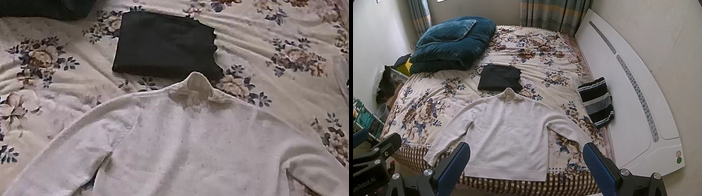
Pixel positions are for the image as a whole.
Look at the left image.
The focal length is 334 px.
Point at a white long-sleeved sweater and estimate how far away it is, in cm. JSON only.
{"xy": [182, 183], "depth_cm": 76.0}
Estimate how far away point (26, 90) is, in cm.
90.0
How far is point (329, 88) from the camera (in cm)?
94.1
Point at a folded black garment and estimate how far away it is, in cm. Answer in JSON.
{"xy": [166, 44], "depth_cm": 99.8}
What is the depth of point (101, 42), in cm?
101.6
